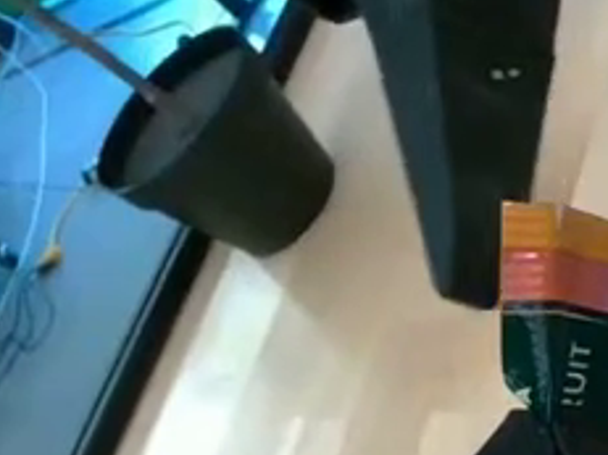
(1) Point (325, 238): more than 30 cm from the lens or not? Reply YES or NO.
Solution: YES
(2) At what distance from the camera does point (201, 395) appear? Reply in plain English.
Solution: It's about 51.6 cm away.
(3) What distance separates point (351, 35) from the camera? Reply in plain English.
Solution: The depth is 65.1 cm.
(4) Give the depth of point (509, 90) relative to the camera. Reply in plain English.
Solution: Point (509, 90) sits about 13.4 cm away.
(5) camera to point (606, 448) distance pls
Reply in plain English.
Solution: The camera is 8.7 cm from point (606, 448).
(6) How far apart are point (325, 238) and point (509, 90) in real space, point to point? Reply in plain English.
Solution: Best guess: 38.9 cm.
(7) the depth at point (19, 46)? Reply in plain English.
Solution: Roughly 456.2 cm.
